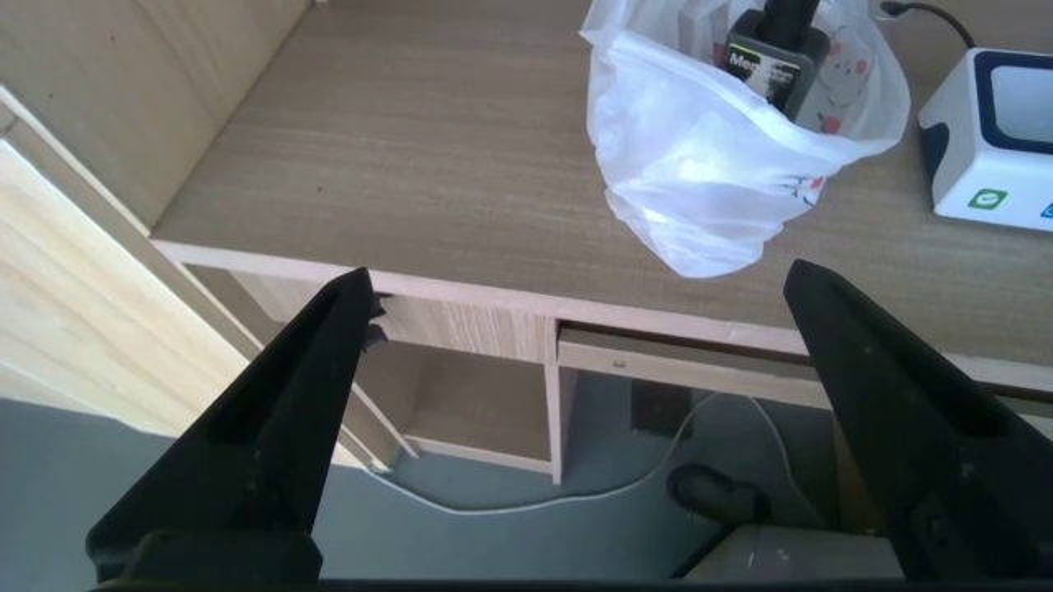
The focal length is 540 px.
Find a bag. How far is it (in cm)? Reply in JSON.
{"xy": [718, 170], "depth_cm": 32.2}
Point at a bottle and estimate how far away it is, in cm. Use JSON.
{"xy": [777, 50], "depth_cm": 34.7}
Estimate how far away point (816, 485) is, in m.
0.969
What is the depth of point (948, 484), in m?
0.078
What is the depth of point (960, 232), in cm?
39.3
